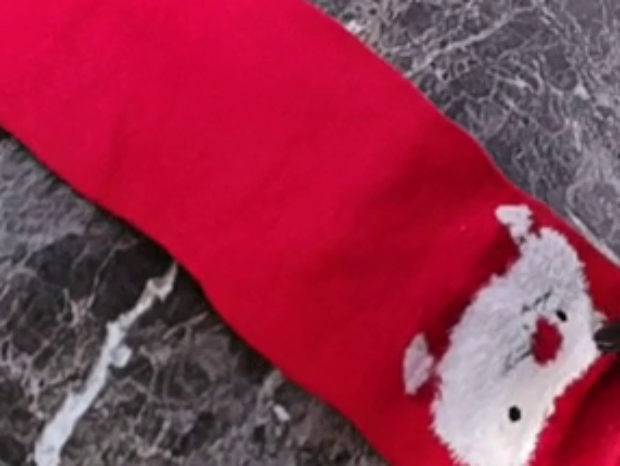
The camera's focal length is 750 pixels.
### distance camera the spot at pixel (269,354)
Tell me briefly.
From the viewpoint of this photo, the spot at pixel (269,354) is 15.6 centimeters away.

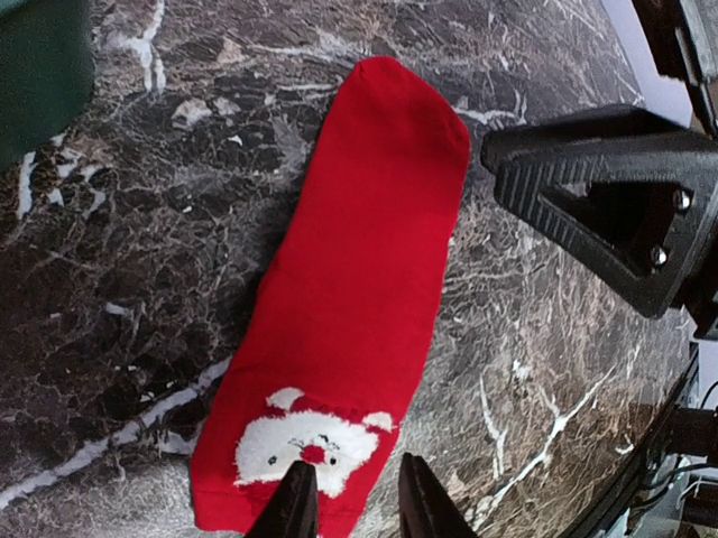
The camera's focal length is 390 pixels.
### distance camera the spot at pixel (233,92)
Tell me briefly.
From the viewpoint of this photo, the spot at pixel (233,92) is 14.8 centimeters away.

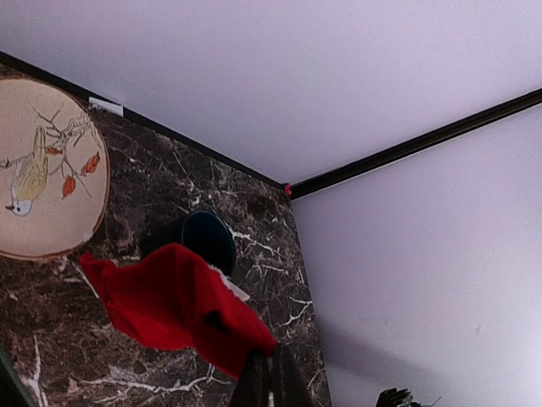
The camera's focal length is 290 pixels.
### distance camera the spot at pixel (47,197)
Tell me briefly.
From the viewpoint of this photo, the spot at pixel (47,197) is 24.0 centimeters away.

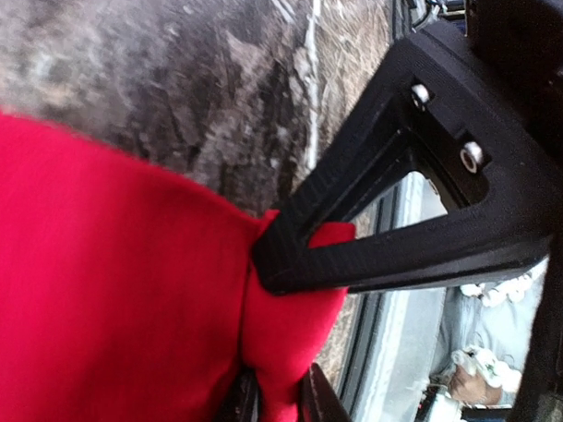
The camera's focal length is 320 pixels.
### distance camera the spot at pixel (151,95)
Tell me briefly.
From the viewpoint of this photo, the spot at pixel (151,95) is 6.5 centimeters away.

